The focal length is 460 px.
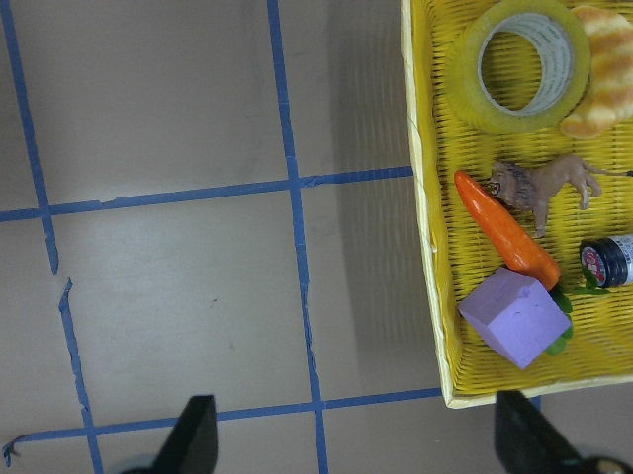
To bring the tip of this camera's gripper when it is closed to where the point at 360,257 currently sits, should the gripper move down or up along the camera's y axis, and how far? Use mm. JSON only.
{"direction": "up", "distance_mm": 39}

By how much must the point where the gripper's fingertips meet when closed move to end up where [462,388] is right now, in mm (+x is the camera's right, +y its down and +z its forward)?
(119, 79, 258)

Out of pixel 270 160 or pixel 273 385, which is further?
pixel 273 385

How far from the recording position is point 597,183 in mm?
434

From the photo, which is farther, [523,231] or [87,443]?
[87,443]

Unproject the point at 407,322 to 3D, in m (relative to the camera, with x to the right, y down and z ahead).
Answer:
(0.094, 0.087, 0.477)

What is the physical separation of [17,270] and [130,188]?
14.3cm

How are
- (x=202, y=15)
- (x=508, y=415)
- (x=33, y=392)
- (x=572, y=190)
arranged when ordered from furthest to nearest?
(x=33, y=392)
(x=572, y=190)
(x=202, y=15)
(x=508, y=415)

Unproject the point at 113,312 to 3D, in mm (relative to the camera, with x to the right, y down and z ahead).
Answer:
(-207, 75, 466)

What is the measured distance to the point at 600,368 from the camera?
42.8 cm

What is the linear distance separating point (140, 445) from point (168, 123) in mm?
341

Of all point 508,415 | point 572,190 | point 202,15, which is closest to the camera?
point 508,415

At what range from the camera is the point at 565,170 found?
1.378ft

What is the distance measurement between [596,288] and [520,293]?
10.5 cm

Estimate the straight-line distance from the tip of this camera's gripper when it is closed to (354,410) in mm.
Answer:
358

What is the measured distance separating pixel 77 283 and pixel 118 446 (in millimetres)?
184

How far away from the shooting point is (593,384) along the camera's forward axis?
41.8cm

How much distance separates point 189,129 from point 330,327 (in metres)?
0.241

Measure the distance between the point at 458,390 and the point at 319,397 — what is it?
0.148 m

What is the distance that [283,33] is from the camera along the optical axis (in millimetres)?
421

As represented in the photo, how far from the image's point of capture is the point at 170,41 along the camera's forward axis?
16.51 inches

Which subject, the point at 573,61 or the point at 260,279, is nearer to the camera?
the point at 573,61

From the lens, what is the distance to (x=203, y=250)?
0.456 meters

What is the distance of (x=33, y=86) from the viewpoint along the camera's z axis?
16.66 inches

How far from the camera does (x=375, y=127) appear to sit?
440 millimetres

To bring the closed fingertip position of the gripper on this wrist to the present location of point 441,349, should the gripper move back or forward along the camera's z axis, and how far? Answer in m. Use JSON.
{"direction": "forward", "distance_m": 0.244}

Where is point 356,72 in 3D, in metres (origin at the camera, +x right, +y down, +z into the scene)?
(0.036, -0.156, 0.430)
